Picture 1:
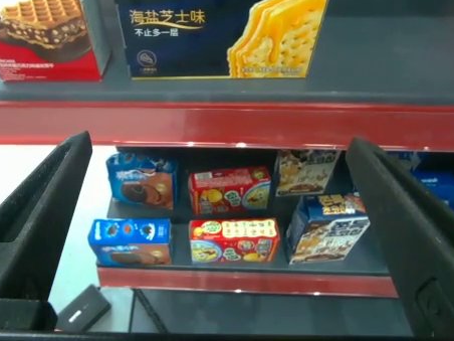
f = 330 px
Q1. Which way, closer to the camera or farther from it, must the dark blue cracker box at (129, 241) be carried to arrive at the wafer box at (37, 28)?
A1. closer

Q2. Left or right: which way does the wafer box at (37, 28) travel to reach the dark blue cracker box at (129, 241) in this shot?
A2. right

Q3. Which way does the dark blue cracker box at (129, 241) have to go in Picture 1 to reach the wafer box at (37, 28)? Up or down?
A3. up

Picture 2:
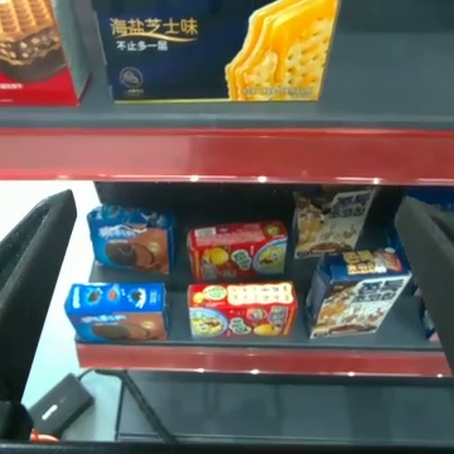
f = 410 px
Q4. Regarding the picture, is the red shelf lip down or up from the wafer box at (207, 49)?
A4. down

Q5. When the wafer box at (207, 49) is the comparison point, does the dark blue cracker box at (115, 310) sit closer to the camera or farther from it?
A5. farther

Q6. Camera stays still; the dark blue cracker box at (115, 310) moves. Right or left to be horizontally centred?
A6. right

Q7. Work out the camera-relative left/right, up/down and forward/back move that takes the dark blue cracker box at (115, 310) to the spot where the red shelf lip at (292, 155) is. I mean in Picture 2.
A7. right: 17.4 centimetres, up: 15.4 centimetres, back: 22.7 centimetres

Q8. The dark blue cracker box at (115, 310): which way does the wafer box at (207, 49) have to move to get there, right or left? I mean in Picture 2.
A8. left

